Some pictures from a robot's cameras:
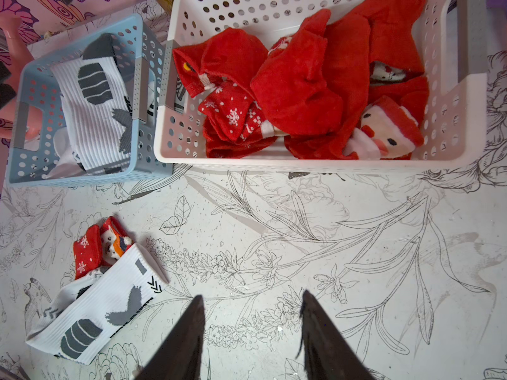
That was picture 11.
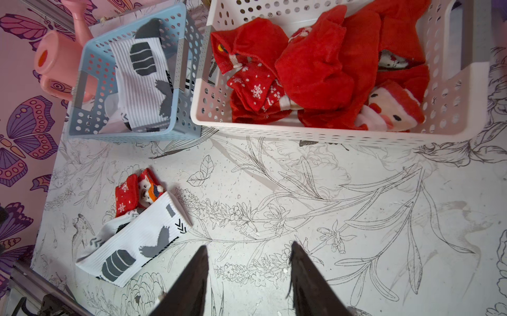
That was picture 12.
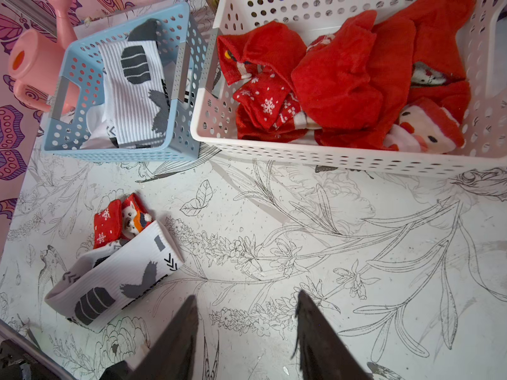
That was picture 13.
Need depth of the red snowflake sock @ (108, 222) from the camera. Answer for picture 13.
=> The camera is 36.4 cm from the red snowflake sock @ (108, 222).
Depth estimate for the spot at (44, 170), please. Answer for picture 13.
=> About 50.1 cm.
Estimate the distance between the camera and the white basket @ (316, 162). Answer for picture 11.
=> The camera is 18.3 cm from the white basket @ (316, 162).
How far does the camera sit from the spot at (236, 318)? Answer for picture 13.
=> That's 28.7 cm.
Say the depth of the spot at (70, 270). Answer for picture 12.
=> Roughly 43.8 cm from the viewpoint.
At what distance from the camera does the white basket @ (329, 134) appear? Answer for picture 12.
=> Maybe 18.7 cm.
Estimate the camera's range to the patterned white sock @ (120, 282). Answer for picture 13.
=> Estimated at 33.1 cm.
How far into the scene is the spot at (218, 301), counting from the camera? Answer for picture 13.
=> 29.9 cm from the camera.
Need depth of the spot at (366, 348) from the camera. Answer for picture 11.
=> Depth: 22.9 cm.
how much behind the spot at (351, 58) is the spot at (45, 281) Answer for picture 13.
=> Roughly 22.8 cm.
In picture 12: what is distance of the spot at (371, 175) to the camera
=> Estimated at 23.4 cm.
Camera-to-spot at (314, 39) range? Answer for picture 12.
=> 20.4 cm from the camera.
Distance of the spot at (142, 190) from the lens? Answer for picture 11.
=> It's 36.2 cm away.
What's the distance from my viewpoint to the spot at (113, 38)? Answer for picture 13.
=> Around 37.0 cm.
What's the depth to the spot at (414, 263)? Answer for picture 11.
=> Maybe 22.2 cm.
